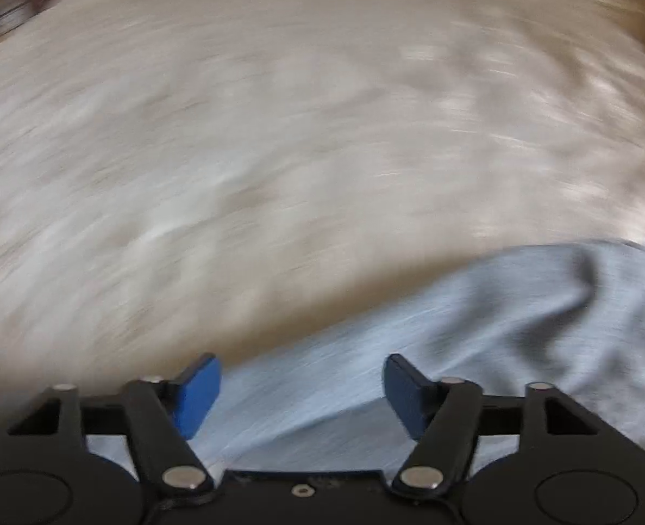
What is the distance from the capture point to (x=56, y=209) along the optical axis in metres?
0.385

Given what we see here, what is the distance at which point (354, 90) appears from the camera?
1.547 feet

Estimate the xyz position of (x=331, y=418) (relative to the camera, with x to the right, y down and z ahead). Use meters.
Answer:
(0.006, 0.099, 0.245)

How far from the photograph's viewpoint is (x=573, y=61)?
51.7 cm

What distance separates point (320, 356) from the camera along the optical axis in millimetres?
271

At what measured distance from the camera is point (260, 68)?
0.518 m

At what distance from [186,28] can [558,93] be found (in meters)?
0.648

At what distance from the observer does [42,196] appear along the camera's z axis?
40.1cm

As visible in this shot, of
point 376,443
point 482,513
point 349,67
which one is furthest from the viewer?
point 349,67

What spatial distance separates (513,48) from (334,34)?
296mm

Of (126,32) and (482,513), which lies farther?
(126,32)

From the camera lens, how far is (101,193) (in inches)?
15.45

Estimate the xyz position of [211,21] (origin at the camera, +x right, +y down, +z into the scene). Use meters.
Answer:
(-0.204, -0.459, 0.647)

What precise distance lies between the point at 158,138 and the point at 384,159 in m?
0.266

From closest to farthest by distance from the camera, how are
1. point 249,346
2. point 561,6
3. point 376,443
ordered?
point 376,443, point 249,346, point 561,6

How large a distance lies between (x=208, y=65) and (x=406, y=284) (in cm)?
45.0

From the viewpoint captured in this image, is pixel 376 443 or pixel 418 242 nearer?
pixel 376 443

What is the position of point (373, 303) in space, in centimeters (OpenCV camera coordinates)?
(3.9, 3.1, 30.3)

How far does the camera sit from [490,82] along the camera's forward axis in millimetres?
480

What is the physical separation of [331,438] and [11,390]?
28.1cm

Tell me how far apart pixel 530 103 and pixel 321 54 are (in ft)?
0.982

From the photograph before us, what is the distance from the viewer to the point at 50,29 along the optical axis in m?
0.789

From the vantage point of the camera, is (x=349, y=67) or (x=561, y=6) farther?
(x=561, y=6)
